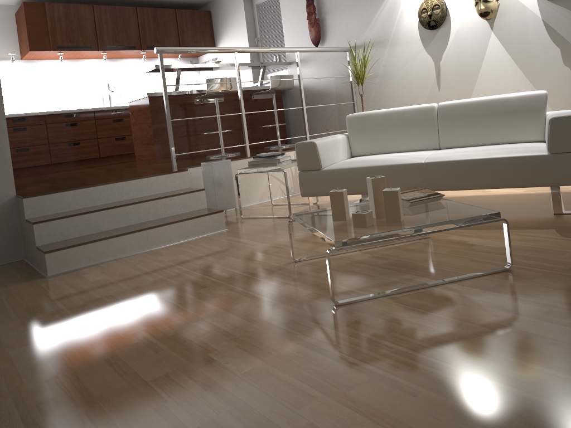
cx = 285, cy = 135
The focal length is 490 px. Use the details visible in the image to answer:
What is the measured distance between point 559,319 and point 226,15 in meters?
6.68

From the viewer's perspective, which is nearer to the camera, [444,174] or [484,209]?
[484,209]

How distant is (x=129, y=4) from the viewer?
7.37 metres

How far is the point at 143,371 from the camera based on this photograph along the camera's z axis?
153 cm

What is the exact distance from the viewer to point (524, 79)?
402 cm

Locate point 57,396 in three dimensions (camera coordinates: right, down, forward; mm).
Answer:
(-675, 770, 1443)

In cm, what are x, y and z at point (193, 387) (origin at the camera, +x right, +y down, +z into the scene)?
(-26, 72, 140)

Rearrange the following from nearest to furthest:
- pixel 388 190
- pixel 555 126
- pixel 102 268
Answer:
pixel 388 190 < pixel 555 126 < pixel 102 268

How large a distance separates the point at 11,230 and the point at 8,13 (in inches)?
175

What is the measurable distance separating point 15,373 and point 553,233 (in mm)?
2443

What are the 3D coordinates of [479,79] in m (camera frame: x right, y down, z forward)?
(1.72, -0.50, 4.33)

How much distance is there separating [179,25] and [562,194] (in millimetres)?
5835

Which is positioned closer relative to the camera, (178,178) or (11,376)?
(11,376)

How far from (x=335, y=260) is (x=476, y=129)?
1.63 metres

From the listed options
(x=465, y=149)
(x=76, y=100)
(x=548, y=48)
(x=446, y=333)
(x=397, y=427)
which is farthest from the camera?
(x=76, y=100)

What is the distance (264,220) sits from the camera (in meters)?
3.77

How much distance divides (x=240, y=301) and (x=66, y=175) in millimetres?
4005

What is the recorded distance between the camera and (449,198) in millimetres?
3756

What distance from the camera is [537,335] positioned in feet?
4.78

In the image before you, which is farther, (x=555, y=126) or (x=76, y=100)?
(x=76, y=100)

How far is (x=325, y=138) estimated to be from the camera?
3605 millimetres

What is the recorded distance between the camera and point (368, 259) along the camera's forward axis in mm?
2419

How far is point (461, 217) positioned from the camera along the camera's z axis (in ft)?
6.59
